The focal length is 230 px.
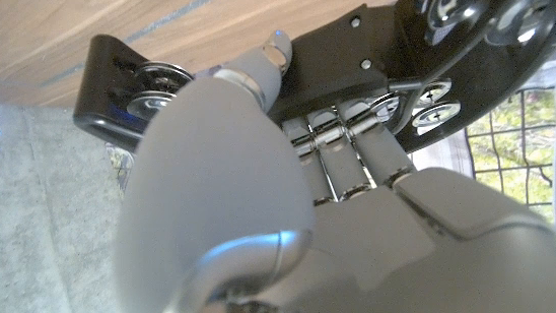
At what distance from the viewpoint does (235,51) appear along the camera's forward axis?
0.630m

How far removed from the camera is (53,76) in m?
0.595

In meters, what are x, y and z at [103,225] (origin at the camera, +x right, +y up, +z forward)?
(-0.695, -0.252, 0.947)

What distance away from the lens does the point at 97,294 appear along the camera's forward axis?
90.1cm

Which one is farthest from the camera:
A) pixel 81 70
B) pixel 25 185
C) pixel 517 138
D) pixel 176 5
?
pixel 25 185

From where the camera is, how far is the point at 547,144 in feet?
1.416

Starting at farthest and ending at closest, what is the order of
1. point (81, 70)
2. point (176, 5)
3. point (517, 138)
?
point (81, 70)
point (517, 138)
point (176, 5)

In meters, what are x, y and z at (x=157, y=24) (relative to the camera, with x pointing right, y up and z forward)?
(-0.233, 0.235, 0.448)

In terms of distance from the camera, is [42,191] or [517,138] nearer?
[517,138]

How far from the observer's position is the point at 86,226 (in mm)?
897

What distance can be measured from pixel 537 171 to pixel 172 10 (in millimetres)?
774

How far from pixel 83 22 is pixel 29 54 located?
0.583 feet

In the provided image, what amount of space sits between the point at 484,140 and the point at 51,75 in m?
1.031

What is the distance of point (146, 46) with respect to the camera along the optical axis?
52.1cm

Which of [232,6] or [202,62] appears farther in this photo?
[202,62]

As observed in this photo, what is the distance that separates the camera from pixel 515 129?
452 millimetres

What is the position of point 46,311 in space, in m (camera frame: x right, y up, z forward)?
(-0.745, -0.458, 0.777)

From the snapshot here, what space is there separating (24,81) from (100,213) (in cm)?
52.0

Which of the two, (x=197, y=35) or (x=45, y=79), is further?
(x=45, y=79)

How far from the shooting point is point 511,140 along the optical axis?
1.494 ft

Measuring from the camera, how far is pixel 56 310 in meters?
0.797

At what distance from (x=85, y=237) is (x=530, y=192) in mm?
1339

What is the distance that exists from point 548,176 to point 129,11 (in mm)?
851
